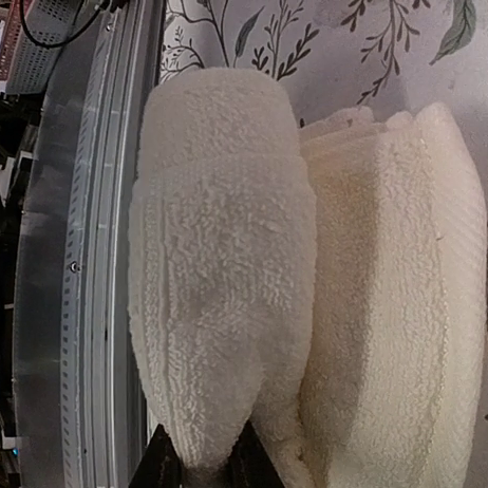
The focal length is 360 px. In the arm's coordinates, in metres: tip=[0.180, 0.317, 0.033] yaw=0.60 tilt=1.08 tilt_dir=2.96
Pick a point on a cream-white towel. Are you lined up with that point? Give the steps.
Cream-white towel: pixel (222, 213)
Spot straight below the gripper: (277, 416)
Error right in the picture ~ 0.029 m, after correcting for the viewing angle (in raw pixels, the point is left of the landing spot)
Error up in the picture ~ 0.053 m
Picture right, in the arm's axes = (cos(yaw), sin(yaw)) = (cos(0.60), sin(0.60)) = (0.825, 0.565)
Picture up, in the arm's axes = (-sin(yaw), cos(yaw)) = (-0.565, 0.825)
Move = error right * picture right + error up * picture up = 0.029 * (0.825, 0.565) + 0.053 * (-0.565, 0.825) = (-0.006, 0.060) m
New position = tip + move = (0.180, 0.317) + (-0.006, 0.060) = (0.174, 0.377) m
Distance to move = sqrt((-0.006)**2 + 0.060**2) = 0.060 m
Lined up (within 0.02 m)? 0.060 >= 0.02, so no
